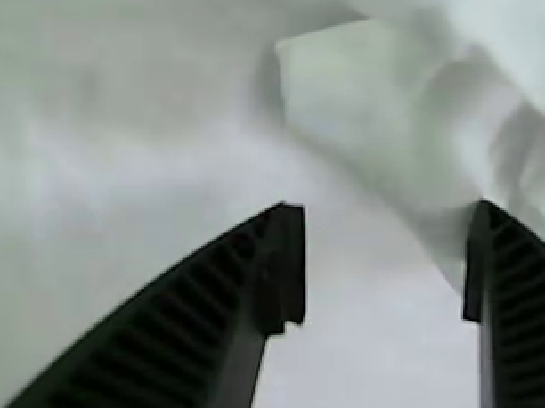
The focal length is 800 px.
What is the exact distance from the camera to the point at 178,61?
12.8 centimetres

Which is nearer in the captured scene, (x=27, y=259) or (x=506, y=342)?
(x=506, y=342)

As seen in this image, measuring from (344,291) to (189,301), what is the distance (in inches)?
2.22

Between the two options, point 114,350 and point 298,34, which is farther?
point 298,34

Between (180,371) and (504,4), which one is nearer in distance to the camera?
(180,371)

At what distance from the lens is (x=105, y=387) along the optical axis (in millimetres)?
96

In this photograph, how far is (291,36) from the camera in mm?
125

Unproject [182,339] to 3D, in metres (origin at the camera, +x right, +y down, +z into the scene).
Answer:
(-0.011, 0.017, 0.104)

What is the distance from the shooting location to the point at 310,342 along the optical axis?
0.173 meters

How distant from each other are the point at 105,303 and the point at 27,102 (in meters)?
0.048

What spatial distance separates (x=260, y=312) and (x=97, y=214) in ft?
0.145

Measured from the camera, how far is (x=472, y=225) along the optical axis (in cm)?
12.7

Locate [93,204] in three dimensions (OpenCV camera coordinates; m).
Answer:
(-0.032, 0.000, 0.148)

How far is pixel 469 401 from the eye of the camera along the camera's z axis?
0.612 ft

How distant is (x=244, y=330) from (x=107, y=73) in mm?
48

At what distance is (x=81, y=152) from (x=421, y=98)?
0.192 ft

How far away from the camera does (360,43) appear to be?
0.125 m

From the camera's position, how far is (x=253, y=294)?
0.381ft

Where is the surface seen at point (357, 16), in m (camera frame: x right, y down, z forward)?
(0.013, -0.029, 0.122)

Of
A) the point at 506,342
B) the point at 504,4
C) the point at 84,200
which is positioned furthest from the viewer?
the point at 84,200

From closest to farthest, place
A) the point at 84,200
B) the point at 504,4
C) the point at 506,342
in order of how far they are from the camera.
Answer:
the point at 506,342 < the point at 504,4 < the point at 84,200

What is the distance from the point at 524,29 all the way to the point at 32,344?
0.115 m

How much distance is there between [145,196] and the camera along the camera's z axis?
0.146 m
